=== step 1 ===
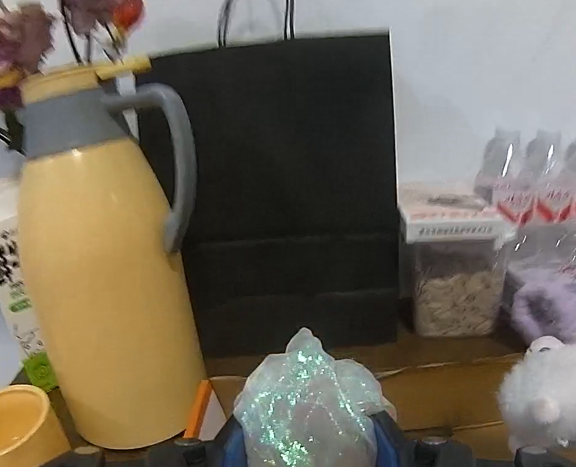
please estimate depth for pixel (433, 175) Approximately 0.570 m
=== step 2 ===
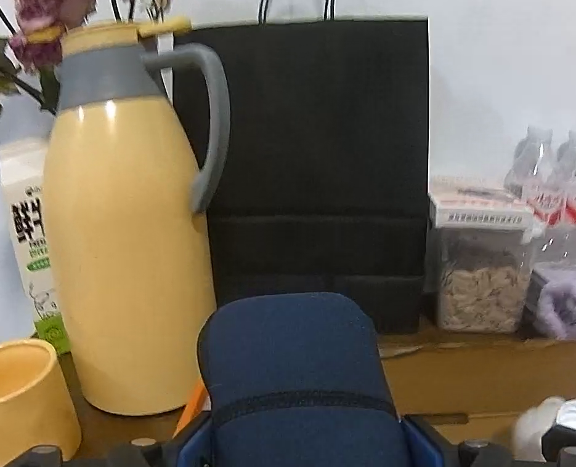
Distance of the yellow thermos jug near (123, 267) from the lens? Approximately 0.329 m
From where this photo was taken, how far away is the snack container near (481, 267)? Approximately 0.451 m
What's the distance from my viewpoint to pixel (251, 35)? Approximately 0.438 m
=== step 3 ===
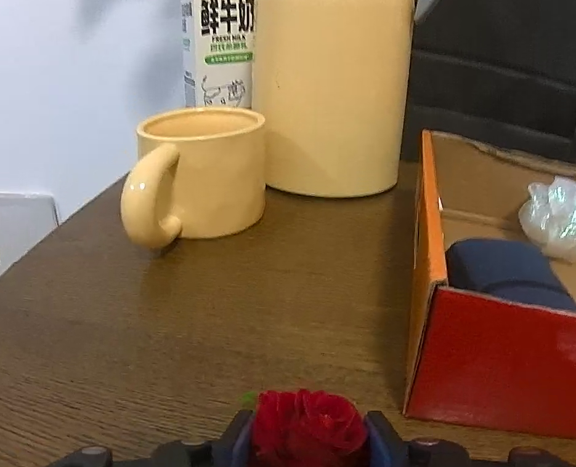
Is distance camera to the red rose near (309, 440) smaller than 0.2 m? Yep
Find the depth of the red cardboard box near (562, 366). Approximately 0.152 m
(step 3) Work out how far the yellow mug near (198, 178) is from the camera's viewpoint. Approximately 0.312 m
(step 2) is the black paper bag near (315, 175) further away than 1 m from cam Nope
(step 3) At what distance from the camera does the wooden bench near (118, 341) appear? Approximately 0.237 m
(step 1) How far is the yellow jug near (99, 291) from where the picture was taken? Approximately 0.323 m
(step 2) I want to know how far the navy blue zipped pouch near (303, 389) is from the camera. Approximately 0.132 m
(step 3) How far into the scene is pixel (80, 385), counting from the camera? Approximately 0.206 m
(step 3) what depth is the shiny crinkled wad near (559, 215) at Approximately 0.296 m
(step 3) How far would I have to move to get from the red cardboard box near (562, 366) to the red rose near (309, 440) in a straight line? Approximately 0.106 m
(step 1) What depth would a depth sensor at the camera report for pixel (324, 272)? Approximately 0.481 m
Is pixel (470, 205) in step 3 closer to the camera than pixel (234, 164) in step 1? Yep
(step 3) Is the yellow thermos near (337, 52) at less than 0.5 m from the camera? Yep
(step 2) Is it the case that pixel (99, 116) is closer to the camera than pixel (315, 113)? Yep
